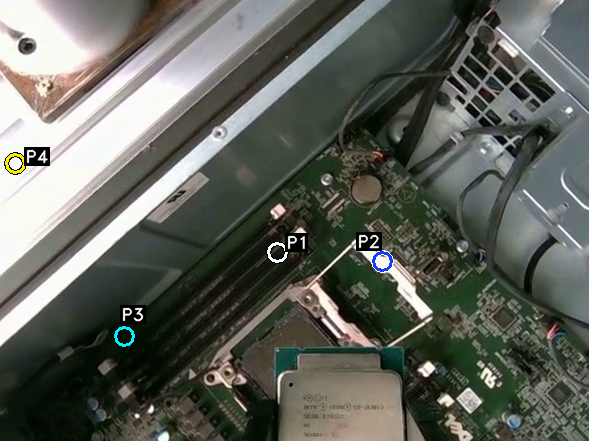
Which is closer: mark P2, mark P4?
mark P2

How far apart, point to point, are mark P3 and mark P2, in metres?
0.180 m

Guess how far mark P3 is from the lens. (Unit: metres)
0.298 m

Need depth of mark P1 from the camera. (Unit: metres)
0.296 m

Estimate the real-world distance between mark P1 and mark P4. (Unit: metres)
0.217 m

